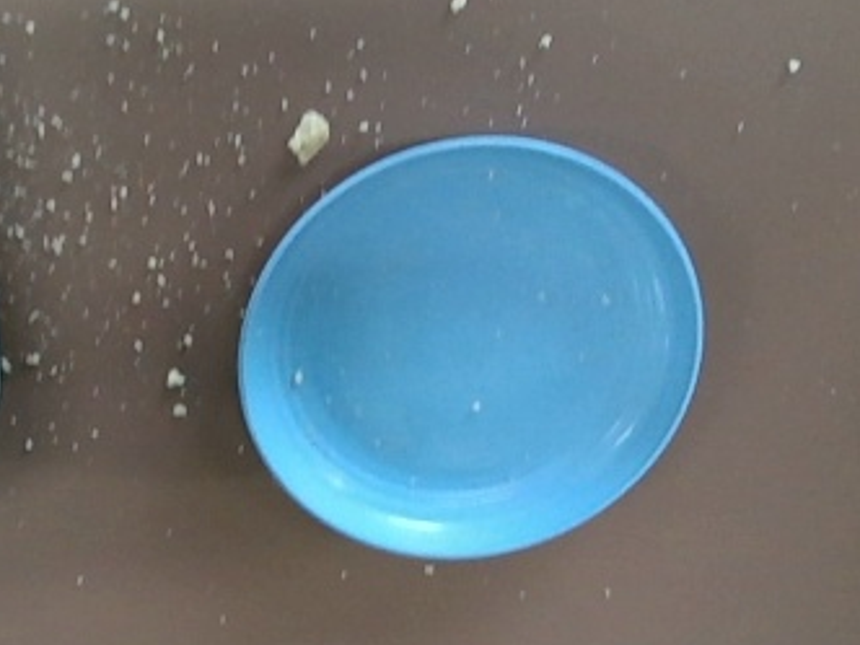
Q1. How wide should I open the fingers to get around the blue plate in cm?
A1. 19.5

